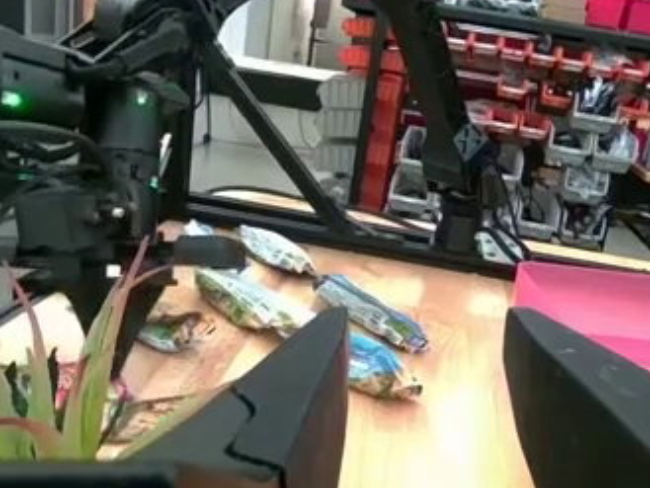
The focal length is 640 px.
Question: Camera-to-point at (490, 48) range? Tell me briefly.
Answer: The depth of the point at (490, 48) is 2.17 metres.

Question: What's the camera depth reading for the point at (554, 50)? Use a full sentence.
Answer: The camera sees the point at (554, 50) at a depth of 2.14 metres.

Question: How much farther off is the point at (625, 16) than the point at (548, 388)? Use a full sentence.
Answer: How much farther the point at (625, 16) is than the point at (548, 388) from the camera: 1.97 metres.

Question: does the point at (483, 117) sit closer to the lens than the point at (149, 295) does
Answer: No.

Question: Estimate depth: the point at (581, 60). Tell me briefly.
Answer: The point at (581, 60) sits 2.10 metres from the camera.

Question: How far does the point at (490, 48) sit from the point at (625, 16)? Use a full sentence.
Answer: The Euclidean distance from the point at (625, 16) to the point at (490, 48) measures 0.45 metres.

